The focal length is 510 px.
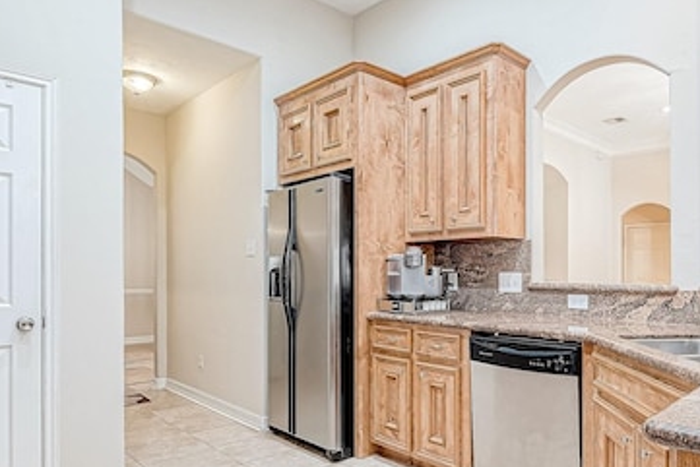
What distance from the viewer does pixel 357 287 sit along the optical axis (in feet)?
10.4

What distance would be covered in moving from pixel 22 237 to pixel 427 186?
207 centimetres

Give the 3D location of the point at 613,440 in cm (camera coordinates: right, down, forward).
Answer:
(102, 80, 177)

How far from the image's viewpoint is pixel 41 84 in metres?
2.78

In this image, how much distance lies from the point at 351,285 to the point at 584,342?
5.02 ft

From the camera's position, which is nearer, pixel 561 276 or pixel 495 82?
pixel 495 82

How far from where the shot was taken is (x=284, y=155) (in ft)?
12.8

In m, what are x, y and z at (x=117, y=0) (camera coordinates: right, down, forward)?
(-1.14, -1.18, 3.00)

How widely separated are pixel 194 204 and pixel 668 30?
12.7 feet

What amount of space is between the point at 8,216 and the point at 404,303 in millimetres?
1979

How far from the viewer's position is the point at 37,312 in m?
2.69

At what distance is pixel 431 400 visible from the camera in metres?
2.73

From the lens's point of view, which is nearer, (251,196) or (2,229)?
(2,229)

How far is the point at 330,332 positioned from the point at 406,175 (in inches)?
44.2

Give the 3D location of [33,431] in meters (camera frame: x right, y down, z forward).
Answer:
(-1.42, 0.93, 2.63)

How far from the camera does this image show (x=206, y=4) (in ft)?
12.5

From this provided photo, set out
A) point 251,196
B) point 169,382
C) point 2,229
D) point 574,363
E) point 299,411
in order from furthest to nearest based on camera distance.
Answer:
point 169,382
point 251,196
point 299,411
point 2,229
point 574,363

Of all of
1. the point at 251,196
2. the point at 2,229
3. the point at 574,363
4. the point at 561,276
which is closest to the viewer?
the point at 574,363

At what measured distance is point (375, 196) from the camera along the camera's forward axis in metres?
3.27

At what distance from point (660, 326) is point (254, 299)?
274 cm

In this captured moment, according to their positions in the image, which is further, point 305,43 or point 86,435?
point 305,43

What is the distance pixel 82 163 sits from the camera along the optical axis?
2.85 meters

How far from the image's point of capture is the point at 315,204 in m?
3.30
